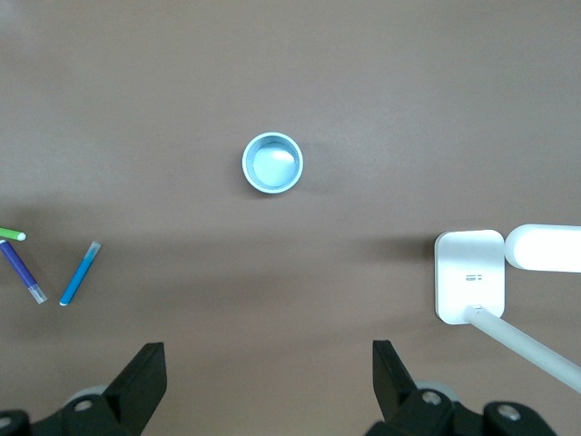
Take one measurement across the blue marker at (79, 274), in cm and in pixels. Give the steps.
Actual size: about 13.3 cm
Opposite edges: (62, 305), (97, 242)
Size in pixels = sqrt((97 - 62)^2 + (305 - 242)^2) = 72 px
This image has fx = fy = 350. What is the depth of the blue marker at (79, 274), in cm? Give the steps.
Distance = focal length * actual size / size in pixels = 350 * 13.3 / 72 = 64.7 cm
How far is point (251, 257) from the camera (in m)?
0.638
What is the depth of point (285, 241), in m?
0.635
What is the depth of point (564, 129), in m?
0.610
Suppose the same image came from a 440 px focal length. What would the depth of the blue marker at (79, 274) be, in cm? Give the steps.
Distance = focal length * actual size / size in pixels = 440 * 13.3 / 72 = 81.3 cm
